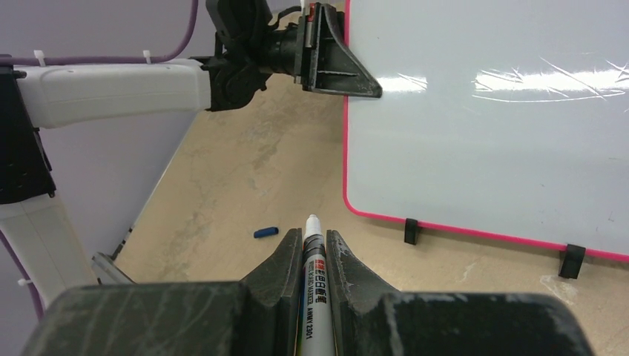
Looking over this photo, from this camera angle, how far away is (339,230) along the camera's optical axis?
1.493ft

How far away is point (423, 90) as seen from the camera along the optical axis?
35.1 cm

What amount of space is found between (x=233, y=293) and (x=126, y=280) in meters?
0.742

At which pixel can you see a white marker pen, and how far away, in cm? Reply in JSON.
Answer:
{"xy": [314, 271], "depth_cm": 10.8}

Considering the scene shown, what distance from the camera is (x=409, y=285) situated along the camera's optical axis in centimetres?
37.7

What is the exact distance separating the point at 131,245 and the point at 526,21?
30.51 inches

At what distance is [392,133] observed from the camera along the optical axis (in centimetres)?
37.9

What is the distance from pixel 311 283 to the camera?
10.2 cm

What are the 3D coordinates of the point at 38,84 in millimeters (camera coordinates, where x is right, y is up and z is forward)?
(-260, 90, 293)

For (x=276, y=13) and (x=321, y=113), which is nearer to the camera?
(x=321, y=113)

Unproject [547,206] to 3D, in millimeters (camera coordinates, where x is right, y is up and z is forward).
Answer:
(214, -23, 301)

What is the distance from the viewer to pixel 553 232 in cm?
30.1

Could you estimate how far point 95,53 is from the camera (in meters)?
0.654

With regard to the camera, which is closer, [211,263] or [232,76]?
[232,76]

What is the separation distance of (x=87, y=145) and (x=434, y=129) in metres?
0.697

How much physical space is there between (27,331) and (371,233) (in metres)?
0.746

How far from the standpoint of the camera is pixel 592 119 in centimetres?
27.3

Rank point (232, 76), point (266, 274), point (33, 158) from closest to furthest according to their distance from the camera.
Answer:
point (266, 274) → point (33, 158) → point (232, 76)
